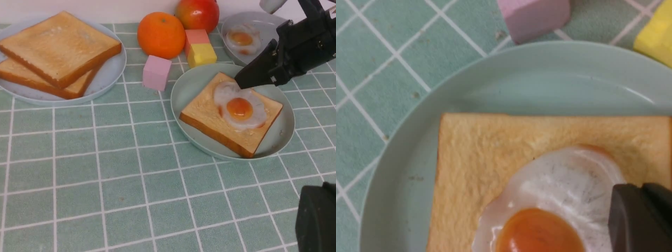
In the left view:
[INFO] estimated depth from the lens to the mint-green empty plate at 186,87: 50.2 centimeters.
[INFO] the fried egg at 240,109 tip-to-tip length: 8.9 centimeters.
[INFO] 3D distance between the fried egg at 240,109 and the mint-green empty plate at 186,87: 10.4 centimeters.
